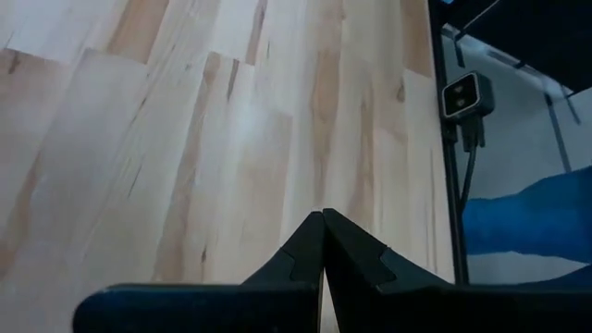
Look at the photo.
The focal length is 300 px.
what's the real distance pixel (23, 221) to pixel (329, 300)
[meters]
0.216

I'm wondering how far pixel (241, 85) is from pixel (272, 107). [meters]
0.034

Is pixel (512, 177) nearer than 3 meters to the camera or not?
yes

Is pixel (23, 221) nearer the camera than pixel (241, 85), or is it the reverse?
pixel (23, 221)

